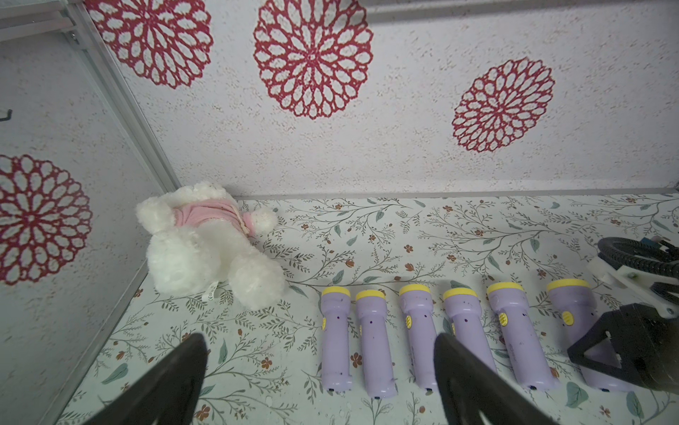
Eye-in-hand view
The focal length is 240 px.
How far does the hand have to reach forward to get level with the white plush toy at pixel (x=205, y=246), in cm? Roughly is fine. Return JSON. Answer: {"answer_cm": 18}
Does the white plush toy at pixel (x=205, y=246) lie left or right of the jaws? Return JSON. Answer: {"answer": "left"}
